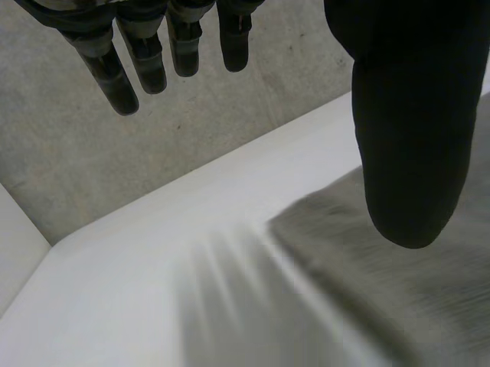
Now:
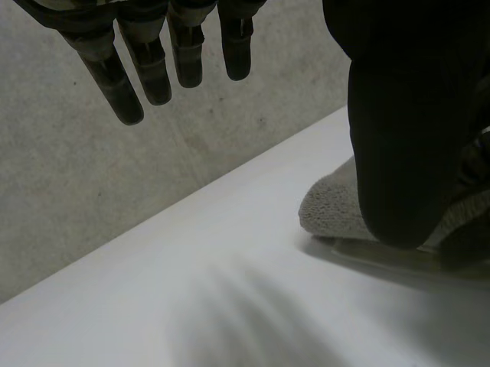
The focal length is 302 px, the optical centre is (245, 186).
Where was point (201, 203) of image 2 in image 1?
[279, 141]
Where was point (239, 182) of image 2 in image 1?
[317, 122]
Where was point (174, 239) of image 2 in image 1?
[258, 170]
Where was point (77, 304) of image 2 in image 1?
[170, 219]
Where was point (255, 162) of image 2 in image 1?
[332, 105]
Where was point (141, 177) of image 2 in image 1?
[218, 112]
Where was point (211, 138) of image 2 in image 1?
[289, 77]
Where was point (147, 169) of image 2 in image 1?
[224, 105]
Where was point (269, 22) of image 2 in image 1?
out of view
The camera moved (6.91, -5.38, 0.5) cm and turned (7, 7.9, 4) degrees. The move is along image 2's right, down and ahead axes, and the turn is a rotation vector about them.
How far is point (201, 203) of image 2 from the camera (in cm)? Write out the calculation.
Match in image 1: (279, 141)
Lens distortion: small
Corrected for the turn = (279, 141) rotated by (-7, -7.9, -4) degrees = (235, 178)
Disparity in x = 235 − 201 = 34 px
Pixels from centre = 235 − 245 = -10 px
Depth = (focal length × move right − pixels from centre × move ahead) ÷ disparity = (302 × 6.91 − (-10) × 0.5) ÷ 34 = (2086.82 − (-5)) ÷ 34 = 2091.82 ÷ 34 = 61.5 cm
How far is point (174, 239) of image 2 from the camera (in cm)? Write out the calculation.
Match in image 1: (258, 170)
Lens distortion: small
Corrected for the turn = (258, 170) rotated by (-7, -7.9, -4) degrees = (216, 208)
Disparity in x = 216 − 174 = 42 px
Pixels from centre = 216 − 245 = -29 px
Depth = (focal length × move right − pixels from centre × move ahead) ÷ disparity = (302 × 6.91 − (-29) × 0.5) ÷ 42 = (2086.82 − (-14.5)) ÷ 42 = 2101.32 ÷ 42 = 50.0 cm
